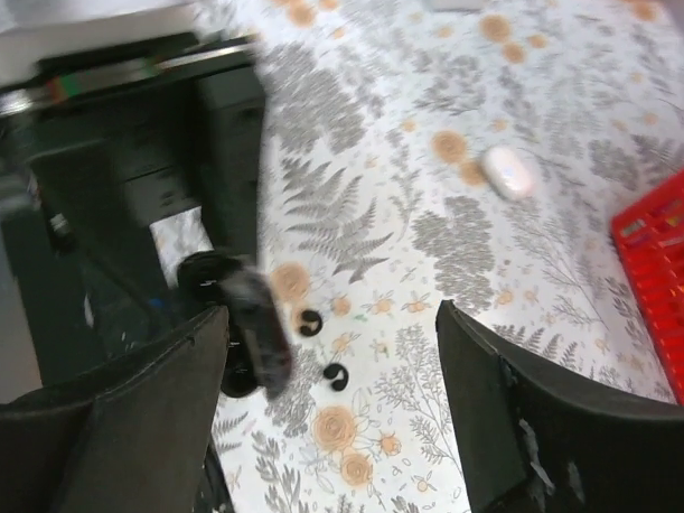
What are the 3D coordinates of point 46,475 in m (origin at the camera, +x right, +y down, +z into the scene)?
(-0.040, 0.029, 0.058)

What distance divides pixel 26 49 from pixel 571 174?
1.733 feet

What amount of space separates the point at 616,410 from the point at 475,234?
430 millimetres

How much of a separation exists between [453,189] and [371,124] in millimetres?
119

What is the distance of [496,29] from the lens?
551 millimetres

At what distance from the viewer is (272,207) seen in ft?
1.523

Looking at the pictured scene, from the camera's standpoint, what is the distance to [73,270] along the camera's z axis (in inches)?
16.87

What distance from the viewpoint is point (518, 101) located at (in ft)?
1.729

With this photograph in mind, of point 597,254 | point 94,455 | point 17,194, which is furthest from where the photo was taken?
point 597,254

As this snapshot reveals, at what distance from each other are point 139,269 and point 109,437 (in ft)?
0.329

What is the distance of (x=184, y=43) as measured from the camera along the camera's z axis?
0.448ft

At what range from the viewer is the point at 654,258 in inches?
17.01

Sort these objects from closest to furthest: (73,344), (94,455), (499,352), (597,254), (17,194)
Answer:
(94,455) < (499,352) < (73,344) < (17,194) < (597,254)

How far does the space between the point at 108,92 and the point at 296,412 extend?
0.350 meters

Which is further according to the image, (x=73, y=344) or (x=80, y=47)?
(x=73, y=344)

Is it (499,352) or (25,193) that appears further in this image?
(25,193)

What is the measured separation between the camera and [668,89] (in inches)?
21.78

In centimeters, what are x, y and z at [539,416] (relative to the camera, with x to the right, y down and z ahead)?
(3.4, 2.7, 7.5)

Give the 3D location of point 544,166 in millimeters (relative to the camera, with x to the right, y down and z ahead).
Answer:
(234, -104, 508)

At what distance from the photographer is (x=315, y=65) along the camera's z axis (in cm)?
51.3

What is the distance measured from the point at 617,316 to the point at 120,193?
50.0cm

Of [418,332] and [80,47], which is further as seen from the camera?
[418,332]

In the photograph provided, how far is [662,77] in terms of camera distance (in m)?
0.557
